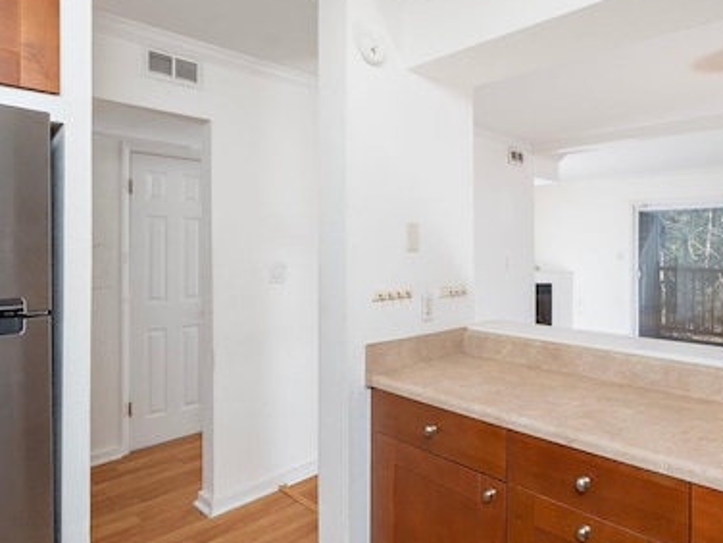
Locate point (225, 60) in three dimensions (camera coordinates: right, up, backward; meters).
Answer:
(-0.72, 1.13, -2.57)

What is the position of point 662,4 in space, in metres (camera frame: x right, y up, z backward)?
(0.88, 0.79, -1.39)

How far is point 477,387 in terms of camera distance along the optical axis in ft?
5.52

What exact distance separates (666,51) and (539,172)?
2781mm

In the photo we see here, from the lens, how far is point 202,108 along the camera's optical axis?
252 centimetres

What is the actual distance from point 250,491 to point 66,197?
78.7 inches

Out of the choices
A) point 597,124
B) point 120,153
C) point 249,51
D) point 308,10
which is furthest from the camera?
point 597,124

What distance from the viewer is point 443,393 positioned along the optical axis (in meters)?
1.63

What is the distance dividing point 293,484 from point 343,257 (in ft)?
5.82

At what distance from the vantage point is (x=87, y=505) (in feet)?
4.75

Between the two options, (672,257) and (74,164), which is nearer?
(74,164)

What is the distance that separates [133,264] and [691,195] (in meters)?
6.62

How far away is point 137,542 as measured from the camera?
239cm

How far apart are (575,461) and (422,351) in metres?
0.81

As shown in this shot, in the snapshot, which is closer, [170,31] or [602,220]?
[170,31]

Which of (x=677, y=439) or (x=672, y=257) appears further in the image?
(x=672, y=257)

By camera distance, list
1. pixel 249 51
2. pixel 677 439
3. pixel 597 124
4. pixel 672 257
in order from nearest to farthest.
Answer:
pixel 677 439, pixel 249 51, pixel 597 124, pixel 672 257

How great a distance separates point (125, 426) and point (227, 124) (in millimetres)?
2107

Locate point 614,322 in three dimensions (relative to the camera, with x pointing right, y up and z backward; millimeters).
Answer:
(3630, -703, -7036)

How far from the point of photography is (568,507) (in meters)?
1.32

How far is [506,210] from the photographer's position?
451 centimetres

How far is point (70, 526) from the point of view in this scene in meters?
1.43

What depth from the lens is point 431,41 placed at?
1.87 m
